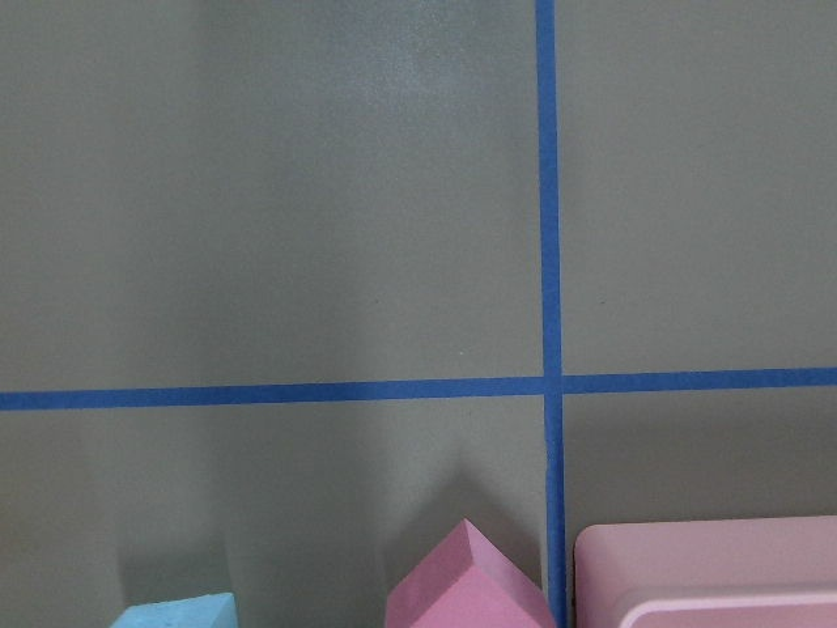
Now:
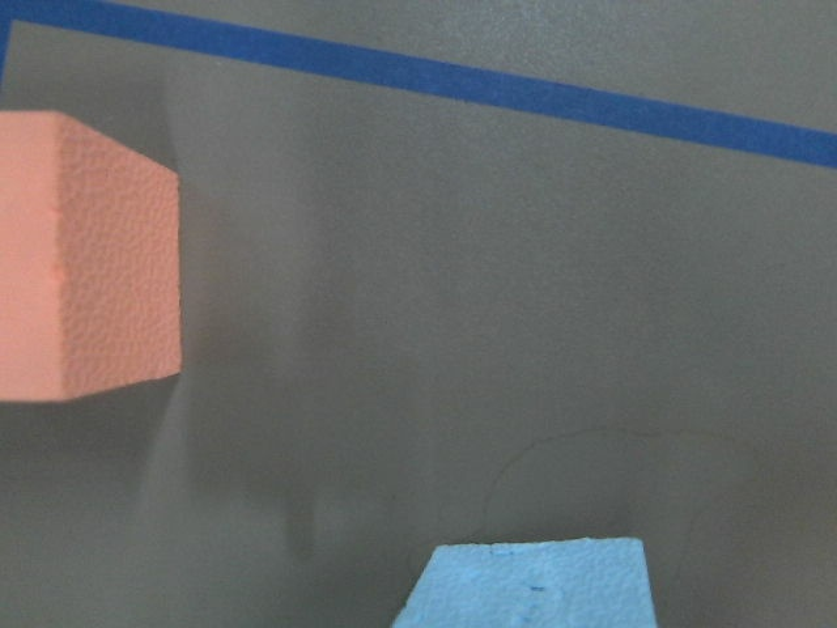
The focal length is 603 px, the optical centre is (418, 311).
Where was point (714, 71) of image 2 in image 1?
[208, 364]
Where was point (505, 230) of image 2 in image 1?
[118, 471]
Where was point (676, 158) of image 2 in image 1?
[199, 414]
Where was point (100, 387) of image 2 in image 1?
out of view
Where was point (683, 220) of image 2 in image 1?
[210, 446]
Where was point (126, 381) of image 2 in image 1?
out of view
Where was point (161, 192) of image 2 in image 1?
out of view
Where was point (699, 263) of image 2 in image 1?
[223, 467]
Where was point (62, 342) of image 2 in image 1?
out of view
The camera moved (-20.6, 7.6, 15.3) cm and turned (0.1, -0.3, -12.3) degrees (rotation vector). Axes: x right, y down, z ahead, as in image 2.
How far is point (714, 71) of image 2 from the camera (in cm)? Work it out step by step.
Same point in image 1: (208, 364)
Lens distortion: small
Without the rotation = (208, 364) rotated by (-0.1, 0.3, 12.3) degrees = (205, 319)
Parallax in x = 205 − 714 = -509 px
Pixels from centre = 205 − 418 = -213 px
Depth = (focal length × move right − pixels from centre × move ahead) ÷ parallax = (603 × (-20.6) − (-213) × 15.3) ÷ (-509) = (-12421.8 − (-3258.9)) ÷ (-509) = -9162.9 ÷ (-509) = 18.0 cm
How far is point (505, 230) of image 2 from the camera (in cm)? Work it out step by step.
Same point in image 1: (118, 471)
Lens distortion: small
Without the rotation = (118, 471) rotated by (-0.1, 0.3, 12.3) degrees = (95, 405)
Parallax in x = 95 − 505 = -410 px
Pixels from centre = 95 − 418 = -323 px
Depth = (focal length × move right − pixels from centre × move ahead) ÷ parallax = (603 × (-20.6) − (-323) × 15.3) ÷ (-410) = (-12421.8 − (-4941.9)) ÷ (-410) = -7479.9 ÷ (-410) = 18.2 cm
